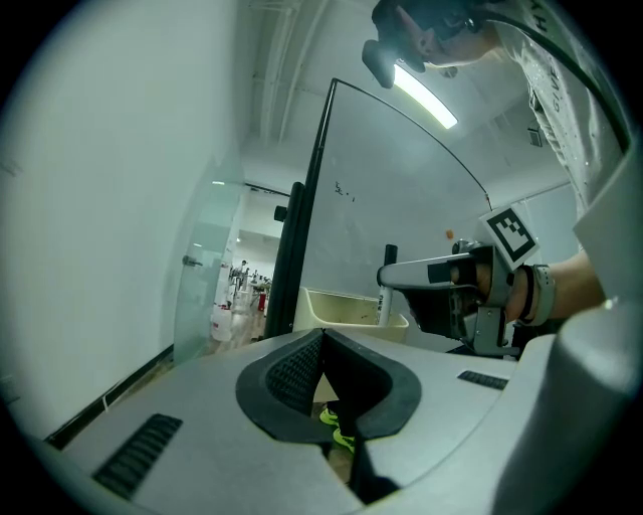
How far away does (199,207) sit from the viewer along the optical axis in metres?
1.236

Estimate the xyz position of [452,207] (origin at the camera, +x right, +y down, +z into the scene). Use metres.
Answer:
(0.473, -0.174, 0.432)

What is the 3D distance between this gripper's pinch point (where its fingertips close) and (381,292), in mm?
85

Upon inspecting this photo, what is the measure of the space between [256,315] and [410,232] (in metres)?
3.497

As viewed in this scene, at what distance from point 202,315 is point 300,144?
320.7 centimetres

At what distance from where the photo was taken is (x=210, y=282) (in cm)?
164.6

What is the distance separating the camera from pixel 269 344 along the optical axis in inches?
3.14

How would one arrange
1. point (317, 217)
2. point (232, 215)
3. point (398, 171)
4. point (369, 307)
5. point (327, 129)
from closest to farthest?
point (369, 307), point (317, 217), point (327, 129), point (398, 171), point (232, 215)

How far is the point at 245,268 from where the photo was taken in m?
2.960

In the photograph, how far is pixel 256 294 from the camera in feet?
10.604

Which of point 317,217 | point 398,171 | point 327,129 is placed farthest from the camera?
point 398,171

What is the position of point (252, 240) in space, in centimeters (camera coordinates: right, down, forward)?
(-144.1, -31.2, 300.7)

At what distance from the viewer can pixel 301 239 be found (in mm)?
239

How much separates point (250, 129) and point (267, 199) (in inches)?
52.88

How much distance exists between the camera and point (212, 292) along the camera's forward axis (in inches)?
67.20

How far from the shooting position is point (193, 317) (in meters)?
1.272

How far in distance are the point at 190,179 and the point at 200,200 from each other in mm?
262

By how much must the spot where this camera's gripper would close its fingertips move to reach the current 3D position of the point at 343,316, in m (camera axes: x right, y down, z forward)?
(0.020, 0.026, 0.078)

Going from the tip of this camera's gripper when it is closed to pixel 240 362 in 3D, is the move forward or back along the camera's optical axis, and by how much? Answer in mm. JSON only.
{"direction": "back", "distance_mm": 50}

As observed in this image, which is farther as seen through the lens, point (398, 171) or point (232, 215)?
point (232, 215)

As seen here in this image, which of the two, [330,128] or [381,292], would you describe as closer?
[381,292]

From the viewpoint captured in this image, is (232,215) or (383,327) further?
(232,215)

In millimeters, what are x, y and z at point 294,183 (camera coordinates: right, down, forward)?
(-45, -124, 243)

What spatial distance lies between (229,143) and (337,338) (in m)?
2.356

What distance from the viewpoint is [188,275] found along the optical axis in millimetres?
1187

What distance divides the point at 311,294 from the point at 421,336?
29.7 centimetres

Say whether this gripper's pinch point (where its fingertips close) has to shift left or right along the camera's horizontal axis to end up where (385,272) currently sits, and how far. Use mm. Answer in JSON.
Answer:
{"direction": "right", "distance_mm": 64}
